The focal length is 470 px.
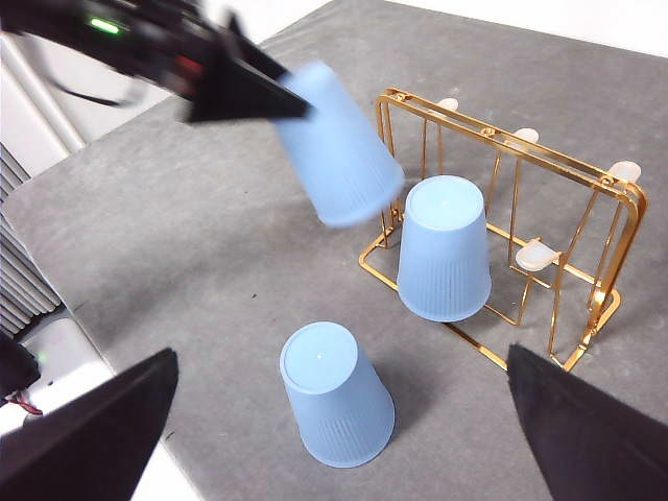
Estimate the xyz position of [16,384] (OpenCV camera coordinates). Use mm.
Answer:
(-331, 138, 479)

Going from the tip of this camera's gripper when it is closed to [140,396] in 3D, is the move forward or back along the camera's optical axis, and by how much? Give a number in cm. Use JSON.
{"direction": "back", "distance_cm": 2.0}

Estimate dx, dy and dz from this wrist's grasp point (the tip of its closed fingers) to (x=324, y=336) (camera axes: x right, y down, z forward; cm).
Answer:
(-1.4, 3.2, 20.8)

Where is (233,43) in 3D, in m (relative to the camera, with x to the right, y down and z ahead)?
(-0.075, -0.142, 0.327)

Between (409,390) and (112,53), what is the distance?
340 millimetres

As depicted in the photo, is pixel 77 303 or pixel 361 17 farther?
pixel 361 17

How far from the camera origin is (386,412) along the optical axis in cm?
37.8

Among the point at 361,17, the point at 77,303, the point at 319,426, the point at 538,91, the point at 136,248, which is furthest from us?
the point at 361,17

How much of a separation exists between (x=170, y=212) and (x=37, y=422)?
58.5 centimetres

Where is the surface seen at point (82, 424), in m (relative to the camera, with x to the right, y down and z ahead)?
(-0.047, 0.032, 0.085)

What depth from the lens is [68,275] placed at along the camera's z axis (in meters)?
0.592

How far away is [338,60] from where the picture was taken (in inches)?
32.55

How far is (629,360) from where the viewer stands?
0.393 m

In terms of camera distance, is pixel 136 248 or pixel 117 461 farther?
pixel 136 248

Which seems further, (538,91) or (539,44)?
(539,44)

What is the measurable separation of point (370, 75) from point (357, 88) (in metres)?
0.038

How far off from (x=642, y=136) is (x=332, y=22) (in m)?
0.611

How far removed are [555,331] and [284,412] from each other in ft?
0.828

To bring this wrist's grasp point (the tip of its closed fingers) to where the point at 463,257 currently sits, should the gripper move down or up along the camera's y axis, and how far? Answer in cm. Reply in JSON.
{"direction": "up", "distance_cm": 2.4}

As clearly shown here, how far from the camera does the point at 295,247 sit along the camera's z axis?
55.1cm

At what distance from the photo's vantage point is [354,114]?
14.52 inches

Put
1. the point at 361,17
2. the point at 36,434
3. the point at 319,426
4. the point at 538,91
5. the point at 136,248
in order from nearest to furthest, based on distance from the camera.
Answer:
the point at 36,434 → the point at 319,426 → the point at 136,248 → the point at 538,91 → the point at 361,17

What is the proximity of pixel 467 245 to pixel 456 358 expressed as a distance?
0.129 metres

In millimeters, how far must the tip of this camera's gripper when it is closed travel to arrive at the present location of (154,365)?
47

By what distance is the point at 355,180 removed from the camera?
0.378 m

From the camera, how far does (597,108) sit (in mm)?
609

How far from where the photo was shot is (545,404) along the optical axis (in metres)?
0.101
